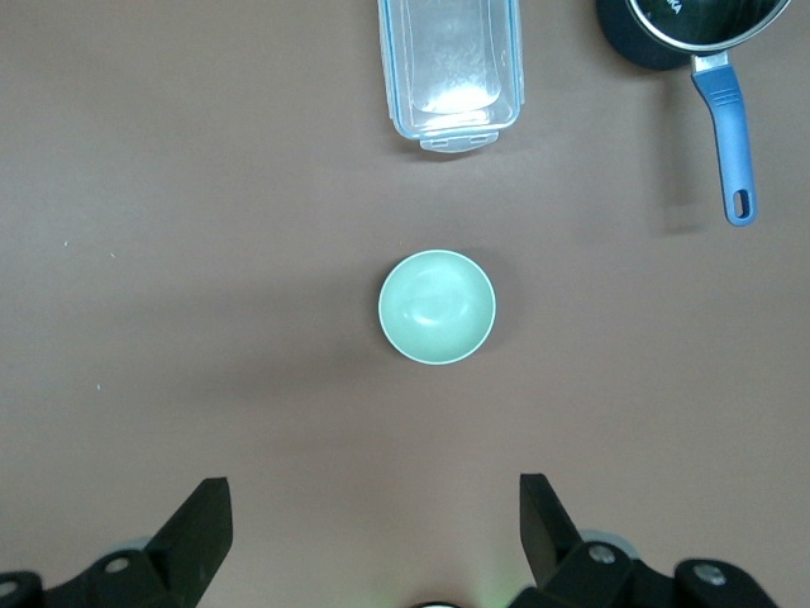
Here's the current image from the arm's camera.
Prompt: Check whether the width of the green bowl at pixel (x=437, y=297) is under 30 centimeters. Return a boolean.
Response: True

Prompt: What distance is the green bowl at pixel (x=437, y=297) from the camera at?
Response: 60.5 centimeters.

